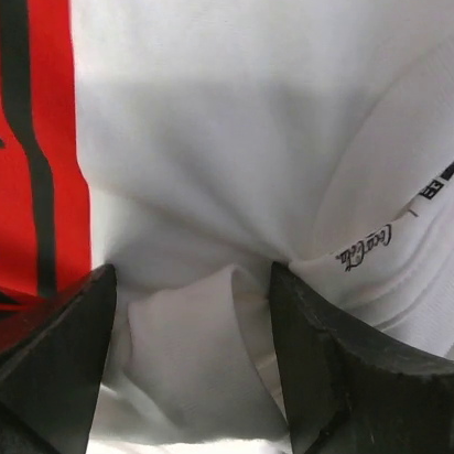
Euclidean distance to the white cloth seen at [270, 107] from fingertips: 6.3 cm.
